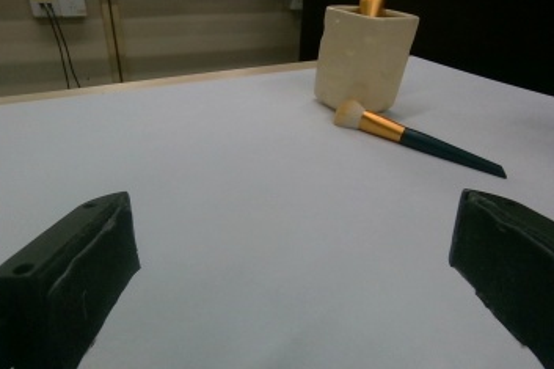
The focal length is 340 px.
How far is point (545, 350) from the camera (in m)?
0.067
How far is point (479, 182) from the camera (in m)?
0.300
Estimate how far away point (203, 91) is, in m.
0.436
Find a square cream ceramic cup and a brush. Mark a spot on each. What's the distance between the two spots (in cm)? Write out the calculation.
Square cream ceramic cup: at (366, 43), depth ≈ 34.9 cm
Brush: at (352, 116), depth ≈ 36.7 cm
Offset in the image plane ≈ 7.3 cm
Depth offset = 36.7 - 34.9 = 1.8 cm
Distance = sqrt(offset in the image plane^2 + depth offset^2) = sqrt(7.3^2 + 1.8^2) = 7.5 cm
